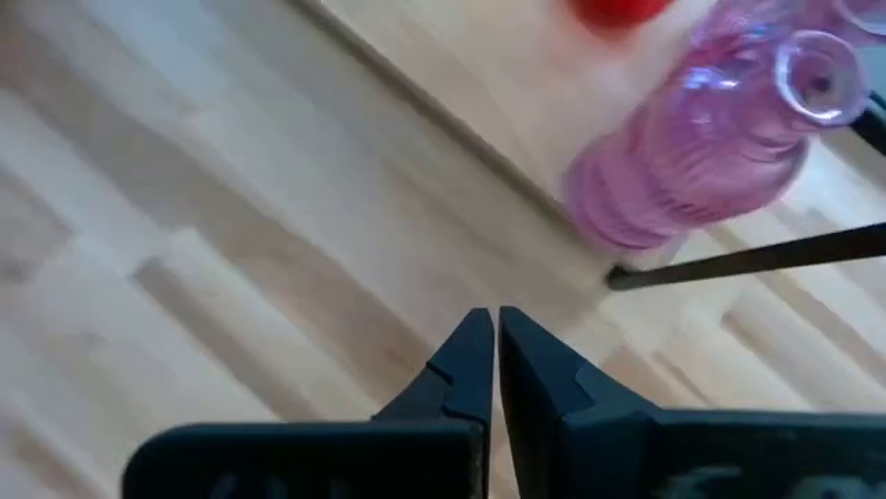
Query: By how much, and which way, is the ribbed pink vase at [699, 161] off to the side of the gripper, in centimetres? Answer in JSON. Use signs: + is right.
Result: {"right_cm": 7.9}
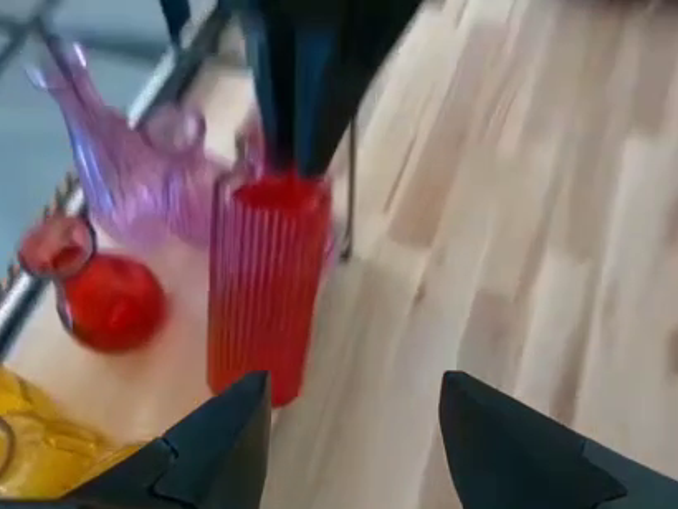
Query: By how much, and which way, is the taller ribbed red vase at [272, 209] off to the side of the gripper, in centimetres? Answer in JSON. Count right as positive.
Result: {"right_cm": -2.8}
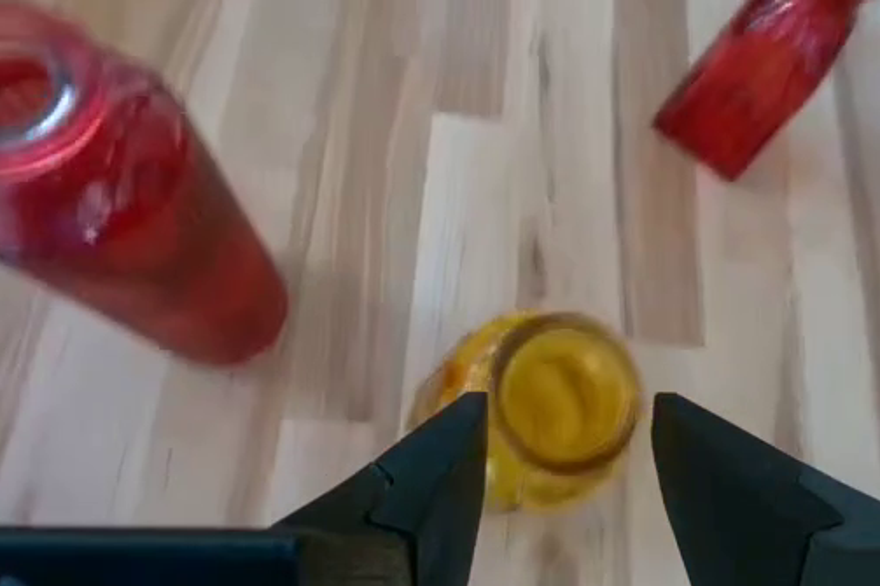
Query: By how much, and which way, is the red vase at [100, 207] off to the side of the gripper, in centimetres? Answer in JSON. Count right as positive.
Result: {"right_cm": -9.2}
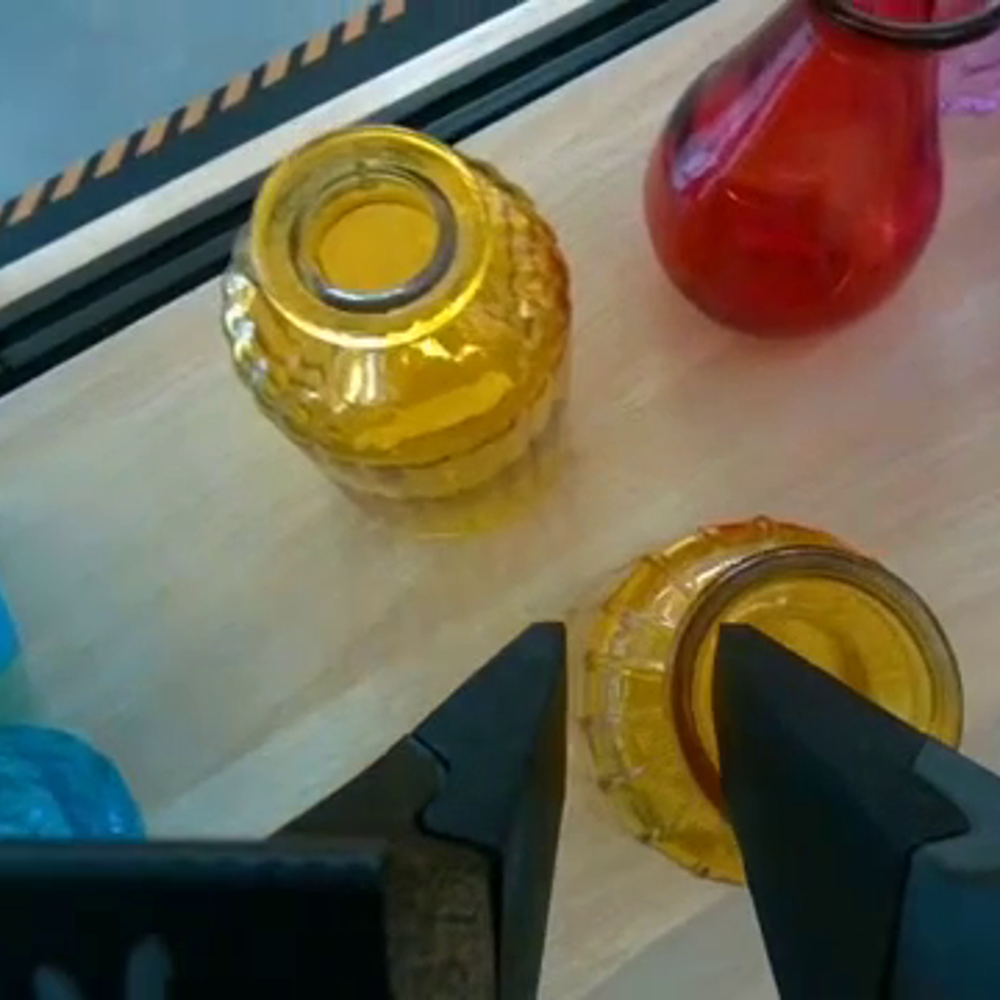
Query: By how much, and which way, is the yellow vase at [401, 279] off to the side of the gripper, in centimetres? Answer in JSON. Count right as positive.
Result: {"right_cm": -3.6}
